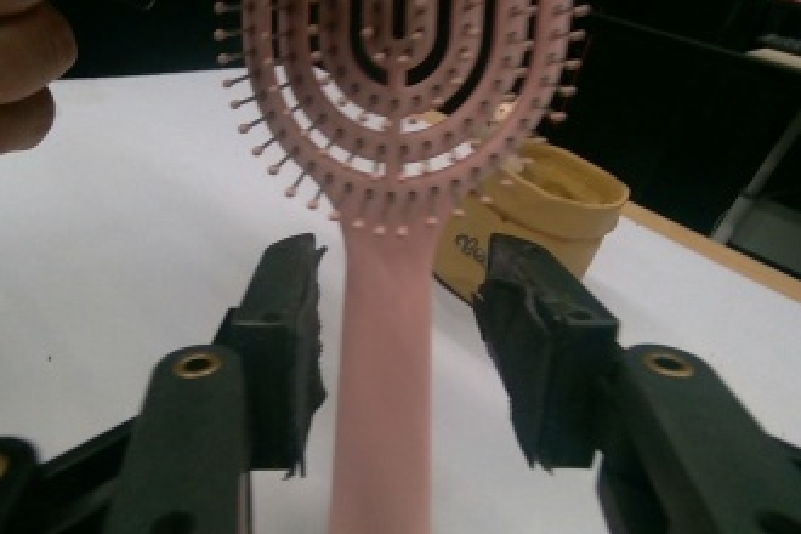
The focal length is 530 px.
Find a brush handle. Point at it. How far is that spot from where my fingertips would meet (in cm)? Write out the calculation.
Where the fingertips would meet: at (399, 273), depth ≈ 11.2 cm
Brush handle: at (382, 442), depth ≈ 12.4 cm
Ahead = object depth - fingertip depth = 12.4 - 11.2 = 1.2 cm
Right of the fingertips ≈ -0.3 cm
Down from the fingertips ≈ 4.1 cm
Total distance = √(ahead² + right² + down²) = √(1.2² + (-0.3)² + 4.1²) = 4.3 cm
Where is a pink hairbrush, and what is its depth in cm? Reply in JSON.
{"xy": [360, 54], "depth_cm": 11.6}
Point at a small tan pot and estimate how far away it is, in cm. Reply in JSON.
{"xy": [542, 197], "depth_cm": 23.8}
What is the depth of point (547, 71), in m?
0.109
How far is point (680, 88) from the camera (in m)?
1.483
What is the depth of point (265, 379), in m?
0.073
